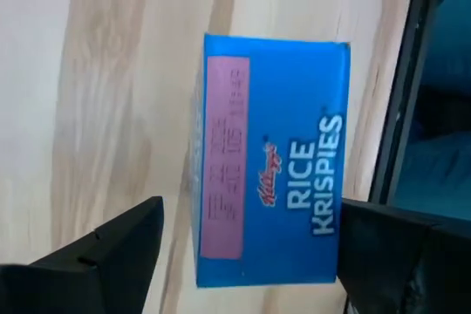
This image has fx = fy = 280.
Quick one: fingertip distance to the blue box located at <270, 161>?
Roughly 1.6 inches.
